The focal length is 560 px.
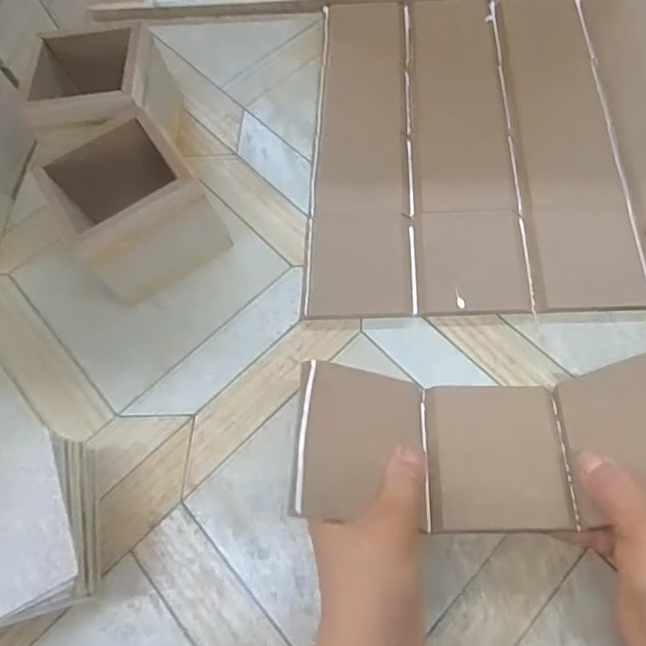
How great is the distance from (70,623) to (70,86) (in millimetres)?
400

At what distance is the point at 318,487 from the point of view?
30.8 centimetres

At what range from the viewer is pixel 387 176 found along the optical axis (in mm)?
450

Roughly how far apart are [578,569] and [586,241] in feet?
0.739

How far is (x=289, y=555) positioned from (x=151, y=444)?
4.71 inches

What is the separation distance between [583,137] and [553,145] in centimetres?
2.8

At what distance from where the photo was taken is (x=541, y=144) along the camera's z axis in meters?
0.442

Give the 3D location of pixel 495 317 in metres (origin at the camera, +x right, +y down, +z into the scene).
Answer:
(0.128, -0.005, 0.399)

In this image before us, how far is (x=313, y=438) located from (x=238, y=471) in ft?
0.302

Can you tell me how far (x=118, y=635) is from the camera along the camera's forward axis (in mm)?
365

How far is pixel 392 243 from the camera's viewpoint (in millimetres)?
427

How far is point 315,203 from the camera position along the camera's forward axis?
457 millimetres

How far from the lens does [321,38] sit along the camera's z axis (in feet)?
1.740

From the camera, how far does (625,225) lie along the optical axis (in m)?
0.405

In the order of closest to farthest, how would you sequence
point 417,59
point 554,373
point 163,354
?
1. point 554,373
2. point 163,354
3. point 417,59

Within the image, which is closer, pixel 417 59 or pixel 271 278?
pixel 271 278

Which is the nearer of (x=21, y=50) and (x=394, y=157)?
(x=394, y=157)

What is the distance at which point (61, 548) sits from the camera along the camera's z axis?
33.2 centimetres

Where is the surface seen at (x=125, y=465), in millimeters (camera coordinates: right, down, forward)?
(-126, 91, 401)

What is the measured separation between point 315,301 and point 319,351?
0.040 m

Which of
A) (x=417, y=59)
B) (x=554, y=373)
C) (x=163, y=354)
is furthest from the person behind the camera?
(x=417, y=59)

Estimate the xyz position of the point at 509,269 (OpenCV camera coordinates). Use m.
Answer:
(0.143, -0.041, 0.407)
